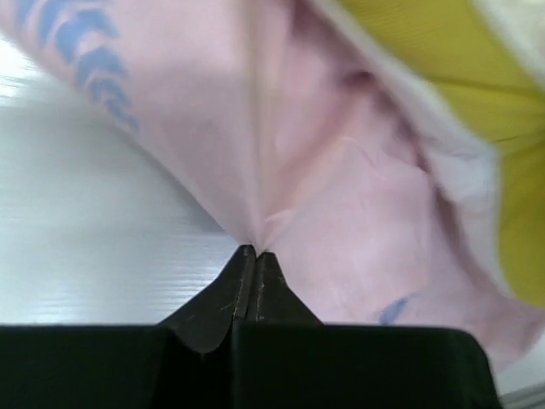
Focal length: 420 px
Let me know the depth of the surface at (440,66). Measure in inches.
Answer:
6.1 inches
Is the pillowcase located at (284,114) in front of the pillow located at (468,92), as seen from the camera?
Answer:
no
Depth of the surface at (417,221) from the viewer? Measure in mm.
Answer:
244 millimeters
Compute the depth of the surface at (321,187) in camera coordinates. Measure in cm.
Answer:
20.9 centimeters
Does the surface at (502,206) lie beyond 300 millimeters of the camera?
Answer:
no
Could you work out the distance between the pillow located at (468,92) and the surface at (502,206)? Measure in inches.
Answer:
2.7 inches
